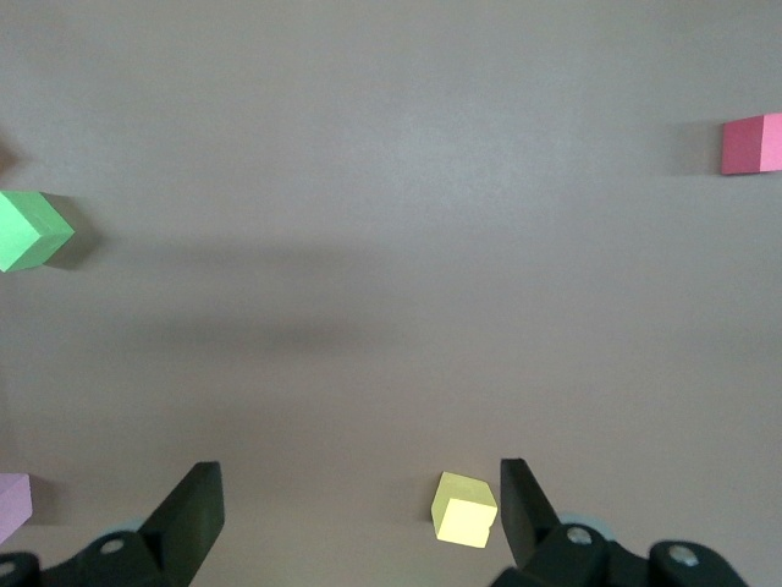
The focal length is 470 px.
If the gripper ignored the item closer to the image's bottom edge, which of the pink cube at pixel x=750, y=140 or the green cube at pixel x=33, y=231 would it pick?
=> The pink cube.
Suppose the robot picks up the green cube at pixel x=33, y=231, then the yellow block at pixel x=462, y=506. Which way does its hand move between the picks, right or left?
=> Right.
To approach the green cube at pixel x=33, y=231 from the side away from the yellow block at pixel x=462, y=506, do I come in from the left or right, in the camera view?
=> Left.
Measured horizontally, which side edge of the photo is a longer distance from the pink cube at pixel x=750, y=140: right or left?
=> Left.
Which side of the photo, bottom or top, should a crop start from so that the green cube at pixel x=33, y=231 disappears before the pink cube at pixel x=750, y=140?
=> Bottom.
